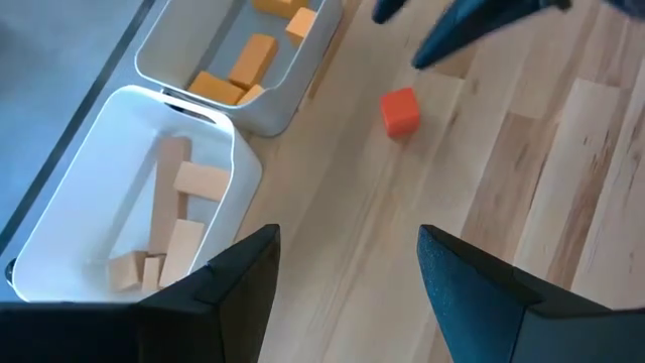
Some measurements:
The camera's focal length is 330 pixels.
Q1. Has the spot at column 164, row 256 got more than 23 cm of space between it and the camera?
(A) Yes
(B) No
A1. A

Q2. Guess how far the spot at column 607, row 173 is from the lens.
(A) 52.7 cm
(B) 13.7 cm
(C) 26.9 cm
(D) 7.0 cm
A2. C

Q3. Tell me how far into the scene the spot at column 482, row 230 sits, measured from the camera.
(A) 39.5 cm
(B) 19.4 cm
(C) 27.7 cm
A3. C

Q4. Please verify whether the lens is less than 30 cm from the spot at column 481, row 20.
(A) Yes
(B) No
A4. A

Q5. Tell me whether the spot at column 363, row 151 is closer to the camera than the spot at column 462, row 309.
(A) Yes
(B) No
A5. B

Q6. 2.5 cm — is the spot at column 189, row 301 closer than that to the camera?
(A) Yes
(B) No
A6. B

